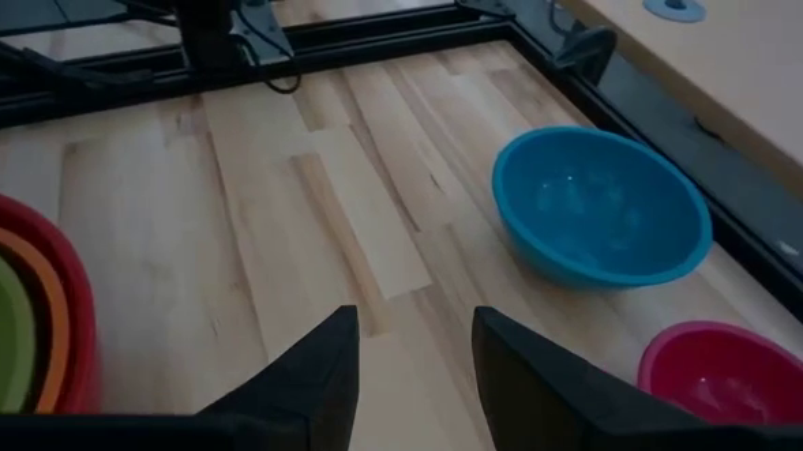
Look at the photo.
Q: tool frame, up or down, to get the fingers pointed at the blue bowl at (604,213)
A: Down.
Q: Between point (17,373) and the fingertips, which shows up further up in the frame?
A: The fingertips.
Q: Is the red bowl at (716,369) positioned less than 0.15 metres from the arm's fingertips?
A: Nope.
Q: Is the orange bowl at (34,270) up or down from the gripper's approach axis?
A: Down.
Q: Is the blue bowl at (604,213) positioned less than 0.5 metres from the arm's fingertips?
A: Yep.
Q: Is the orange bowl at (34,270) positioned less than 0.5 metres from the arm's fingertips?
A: Yep.
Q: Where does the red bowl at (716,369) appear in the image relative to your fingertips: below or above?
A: Below.
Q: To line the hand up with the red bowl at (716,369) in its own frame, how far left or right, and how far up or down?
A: Right 0.211 metres, then down 0.118 metres.
